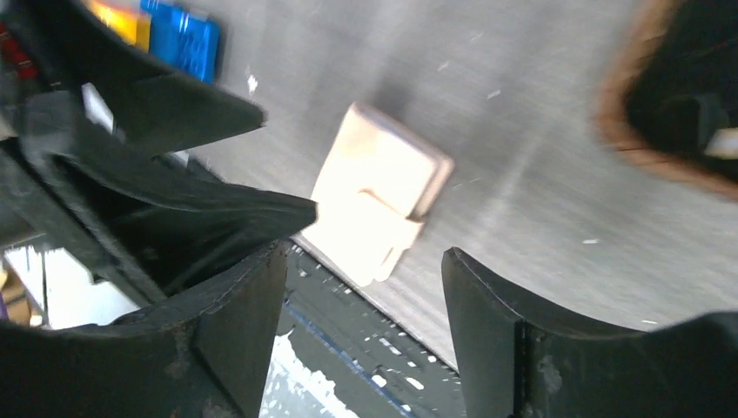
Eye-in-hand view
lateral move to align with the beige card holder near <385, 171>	Right by 12 millimetres
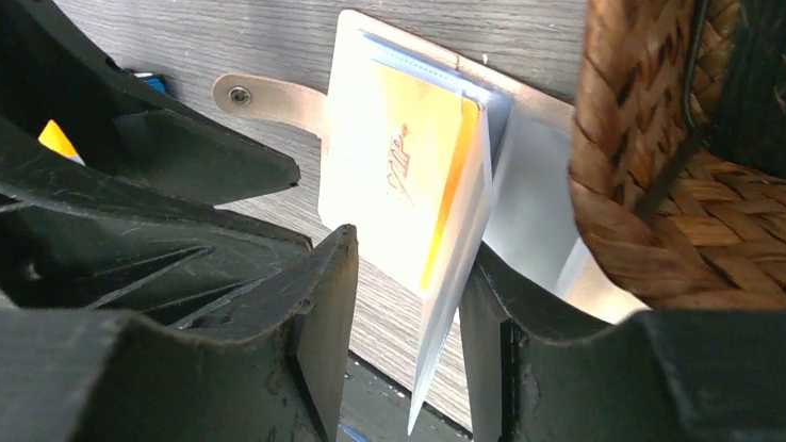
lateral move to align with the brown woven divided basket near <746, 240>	Right by 56 millimetres
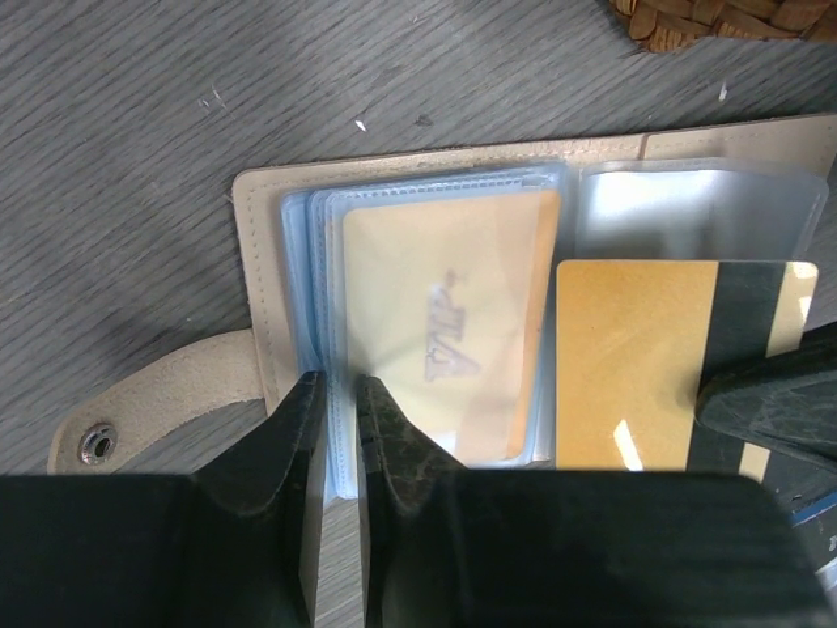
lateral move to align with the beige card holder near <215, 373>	Left by 31 millimetres
